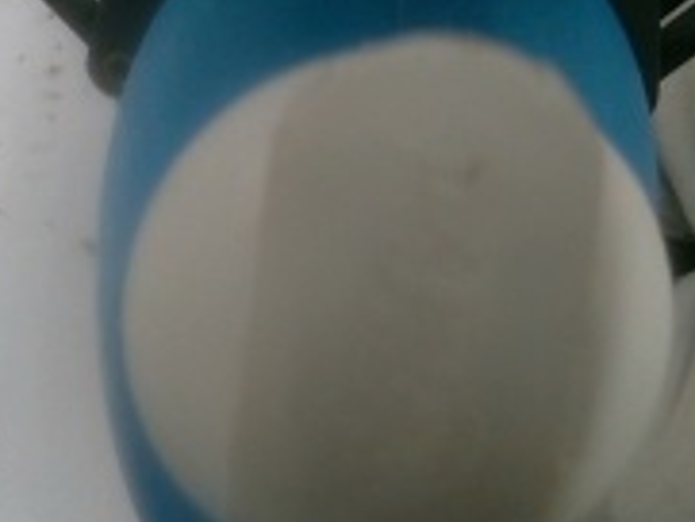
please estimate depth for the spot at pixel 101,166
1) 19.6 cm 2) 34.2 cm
2)
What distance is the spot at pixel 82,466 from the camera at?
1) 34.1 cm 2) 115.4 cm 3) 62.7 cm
1)
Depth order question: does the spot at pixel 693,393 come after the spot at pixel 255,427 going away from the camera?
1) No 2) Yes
2)
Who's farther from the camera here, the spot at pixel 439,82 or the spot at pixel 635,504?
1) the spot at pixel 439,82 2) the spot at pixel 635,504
2)
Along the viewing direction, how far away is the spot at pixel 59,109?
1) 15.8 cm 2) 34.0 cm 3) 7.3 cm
2)
